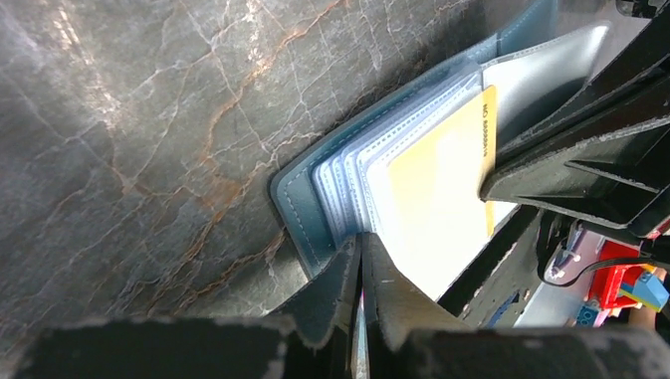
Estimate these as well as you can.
farther from viewpoint point (367, 179) vs point (574, 153)	point (574, 153)
foreground pick, point (44, 118) vs point (554, 315)	point (44, 118)
larger camera distance point (132, 78) or point (260, 137)	point (260, 137)
measured depth of point (171, 199)	10.1 centimetres
point (574, 153) distance from point (554, 315)	48.4 centimetres
true distance point (171, 199) to point (132, 78)	2.8 centimetres
3D dist point (44, 118) to point (260, 137)	4.7 centimetres
